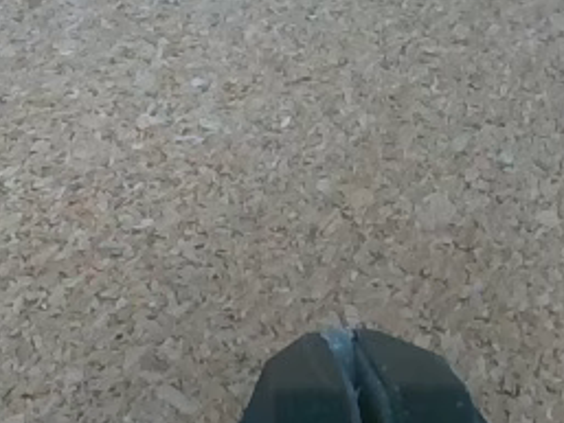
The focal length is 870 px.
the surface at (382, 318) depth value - 11.1 centimeters
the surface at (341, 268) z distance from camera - 11.7 centimeters
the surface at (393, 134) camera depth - 13.5 centimeters
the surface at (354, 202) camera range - 12.5 centimeters
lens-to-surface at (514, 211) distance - 12.5 centimeters
